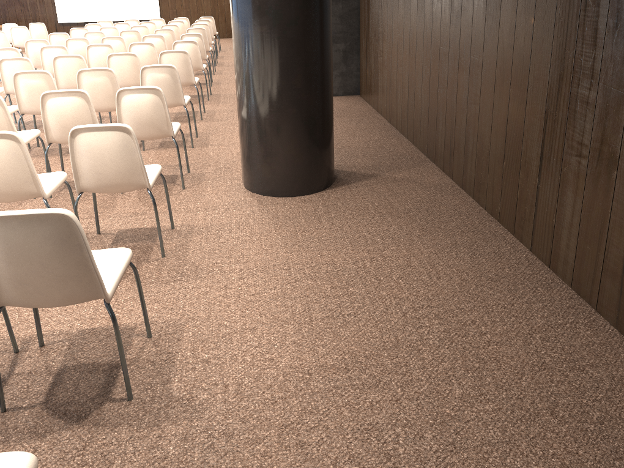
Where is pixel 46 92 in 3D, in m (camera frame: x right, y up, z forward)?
(-2.03, 1.07, 3.98)

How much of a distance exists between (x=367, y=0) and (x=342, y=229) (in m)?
4.30

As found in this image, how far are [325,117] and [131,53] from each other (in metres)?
3.22

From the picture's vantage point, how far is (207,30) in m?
10.6

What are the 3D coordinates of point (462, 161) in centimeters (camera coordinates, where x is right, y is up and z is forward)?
(121, 58, 426)

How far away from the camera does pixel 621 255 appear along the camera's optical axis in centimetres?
255

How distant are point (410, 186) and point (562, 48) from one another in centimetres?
186

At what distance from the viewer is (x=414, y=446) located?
82.9 inches

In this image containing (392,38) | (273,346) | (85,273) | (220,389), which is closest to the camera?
(85,273)

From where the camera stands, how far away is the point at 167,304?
9.76 feet

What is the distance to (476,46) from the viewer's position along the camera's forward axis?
3.75 meters

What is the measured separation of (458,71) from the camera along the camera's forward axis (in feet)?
13.5

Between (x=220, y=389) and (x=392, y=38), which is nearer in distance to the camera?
(x=220, y=389)

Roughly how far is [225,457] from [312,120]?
2.62 meters

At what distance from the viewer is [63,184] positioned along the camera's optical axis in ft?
15.4

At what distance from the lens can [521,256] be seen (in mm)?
3342

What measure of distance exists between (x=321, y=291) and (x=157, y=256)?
113cm

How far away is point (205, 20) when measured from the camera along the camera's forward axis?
1155cm

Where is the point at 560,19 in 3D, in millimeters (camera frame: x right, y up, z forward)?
(1327, 1135, 2720)

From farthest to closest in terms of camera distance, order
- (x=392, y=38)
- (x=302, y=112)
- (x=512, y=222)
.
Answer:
(x=392, y=38), (x=302, y=112), (x=512, y=222)

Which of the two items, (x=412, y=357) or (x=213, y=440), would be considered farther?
(x=412, y=357)

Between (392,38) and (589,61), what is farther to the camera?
(392,38)

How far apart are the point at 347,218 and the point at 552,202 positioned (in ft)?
4.58
